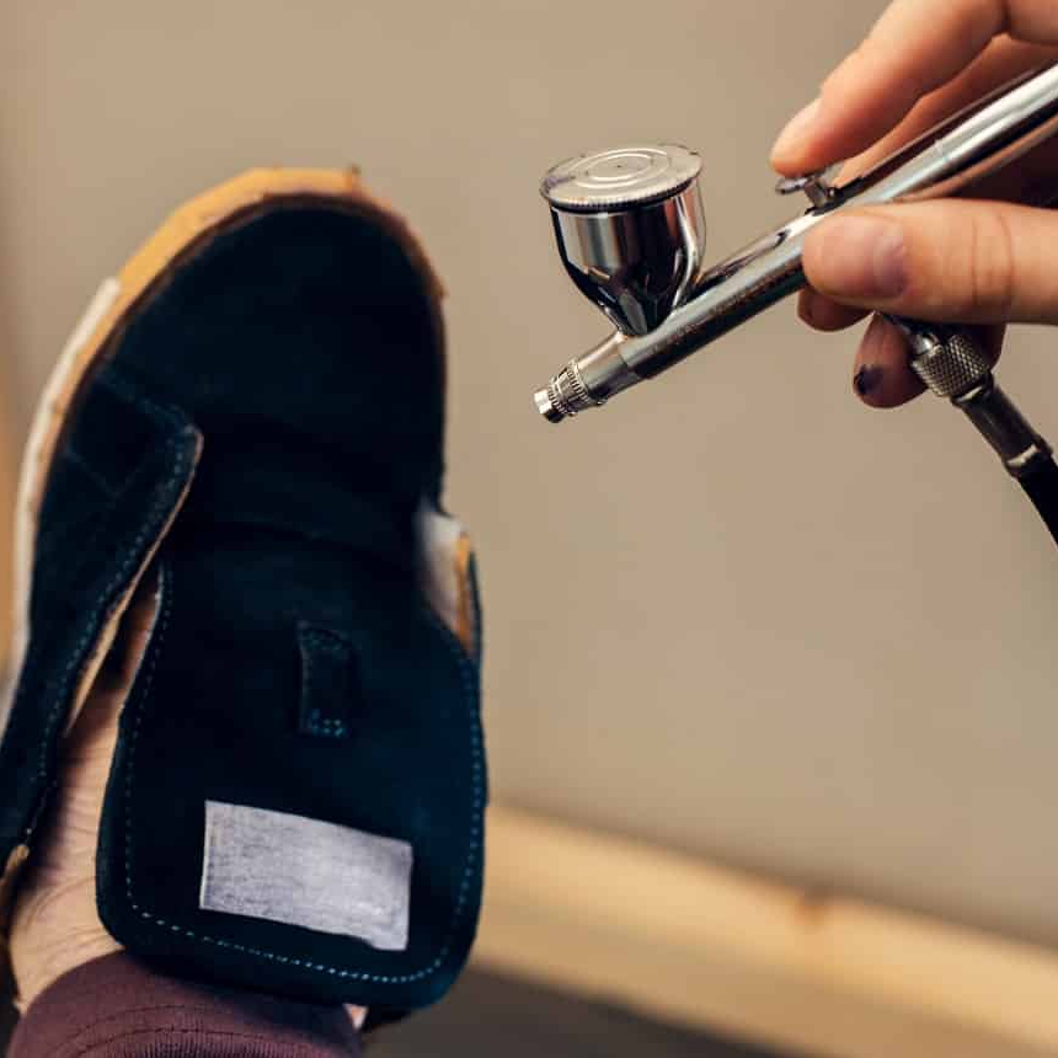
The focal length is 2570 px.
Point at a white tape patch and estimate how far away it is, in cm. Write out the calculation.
Position in the image: (308, 874)
Edge pixels: (206, 847), (409, 903)
Size in pixels = √((409 - 206)² + (903 - 847)²) = 211 px
Physical size ≈ 5.0 cm
Depth = focal length · physical size / size in pixels = 2570 · 5.0 / 211 = 60.9 cm
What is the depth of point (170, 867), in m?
0.594
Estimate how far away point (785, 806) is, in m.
0.817
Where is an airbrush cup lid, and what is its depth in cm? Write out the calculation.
Position in the image: (621, 177)
Edge pixels: (541, 192), (701, 163)
Size in pixels = √((701 - 541)² + (192 - 163)²) = 163 px
Physical size ≈ 3.2 cm
Depth = focal length · physical size / size in pixels = 2570 · 3.2 / 163 = 50.5 cm
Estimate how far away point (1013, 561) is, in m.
0.719
